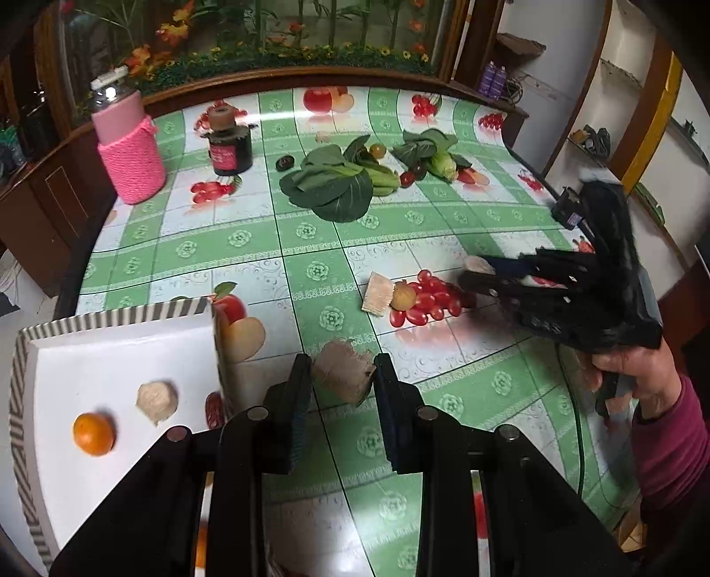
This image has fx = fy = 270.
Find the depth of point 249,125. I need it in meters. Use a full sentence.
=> Point 249,125 has a depth from the camera of 0.384 meters.
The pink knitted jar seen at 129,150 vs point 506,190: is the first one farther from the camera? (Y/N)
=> N.
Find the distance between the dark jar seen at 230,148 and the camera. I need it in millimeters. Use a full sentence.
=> In this image, the depth of the dark jar seen at 230,148 is roughly 286 millimeters.
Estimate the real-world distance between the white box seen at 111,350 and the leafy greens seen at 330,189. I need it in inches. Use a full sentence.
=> Taking depth into account, the white box seen at 111,350 and the leafy greens seen at 330,189 are 10.7 inches apart.
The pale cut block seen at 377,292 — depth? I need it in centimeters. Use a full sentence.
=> The distance between the lens and the pale cut block seen at 377,292 is 20.9 centimeters.
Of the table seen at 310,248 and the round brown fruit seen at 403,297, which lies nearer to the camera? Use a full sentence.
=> Between the round brown fruit seen at 403,297 and the table seen at 310,248, the nearer to the camera turns out to be the round brown fruit.
